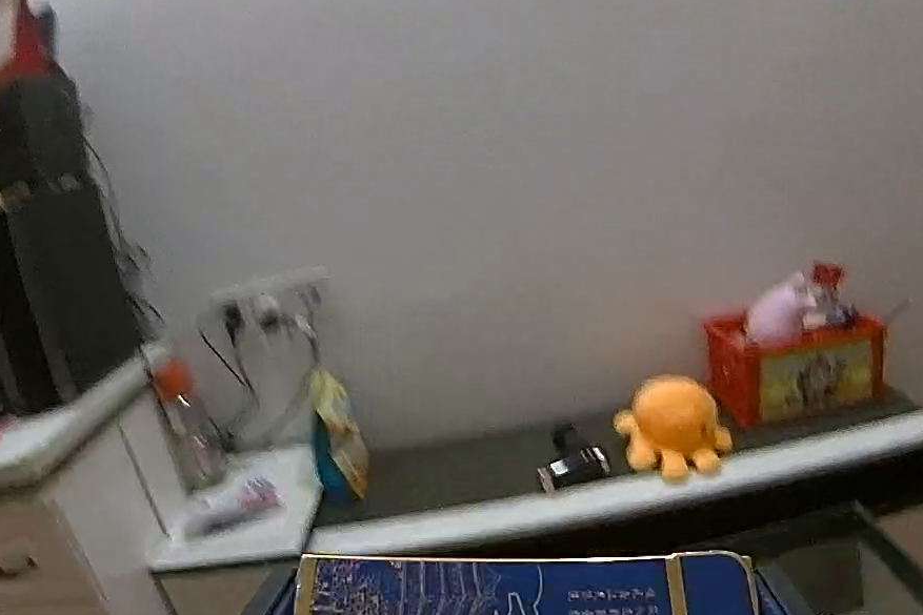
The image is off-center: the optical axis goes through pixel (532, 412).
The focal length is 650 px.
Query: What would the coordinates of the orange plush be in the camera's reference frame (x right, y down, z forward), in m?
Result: (0.245, 0.048, 1.051)
